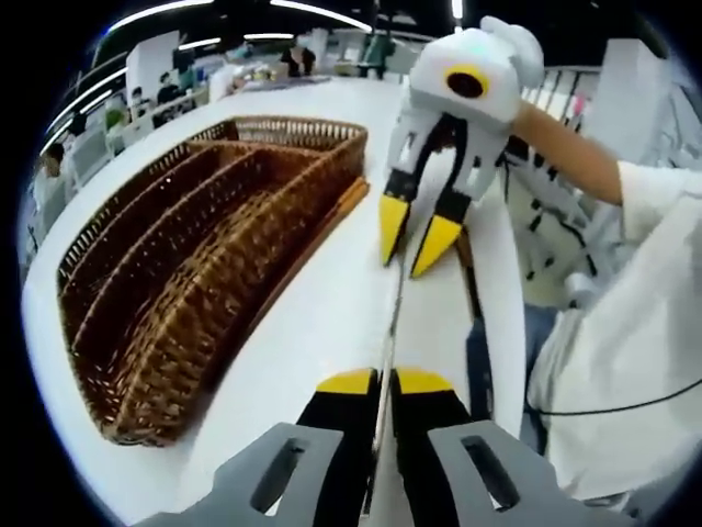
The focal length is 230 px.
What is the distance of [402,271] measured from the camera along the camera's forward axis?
0.575ft

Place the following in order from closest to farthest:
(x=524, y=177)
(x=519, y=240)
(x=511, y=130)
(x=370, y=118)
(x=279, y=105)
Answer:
(x=511, y=130), (x=370, y=118), (x=279, y=105), (x=524, y=177), (x=519, y=240)

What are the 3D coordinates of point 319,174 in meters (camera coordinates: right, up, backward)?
(-0.042, 0.075, -0.168)

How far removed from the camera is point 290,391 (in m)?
0.111

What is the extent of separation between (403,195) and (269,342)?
0.131m

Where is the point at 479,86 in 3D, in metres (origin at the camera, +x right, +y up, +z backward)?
(0.064, 0.110, -0.095)

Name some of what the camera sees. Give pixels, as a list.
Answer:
- bare forearm (570, 148)

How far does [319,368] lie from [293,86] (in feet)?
3.861

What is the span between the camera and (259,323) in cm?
13.4

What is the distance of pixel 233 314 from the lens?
0.120m

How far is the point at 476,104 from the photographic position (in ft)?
0.373

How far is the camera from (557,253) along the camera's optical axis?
1446mm

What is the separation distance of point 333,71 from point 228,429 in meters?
2.144

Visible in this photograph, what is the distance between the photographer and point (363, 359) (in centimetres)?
13.0

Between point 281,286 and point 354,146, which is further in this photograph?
point 354,146

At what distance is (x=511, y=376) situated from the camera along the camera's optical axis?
0.130 m

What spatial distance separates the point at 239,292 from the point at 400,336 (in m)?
0.103

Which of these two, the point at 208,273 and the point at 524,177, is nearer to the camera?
the point at 208,273
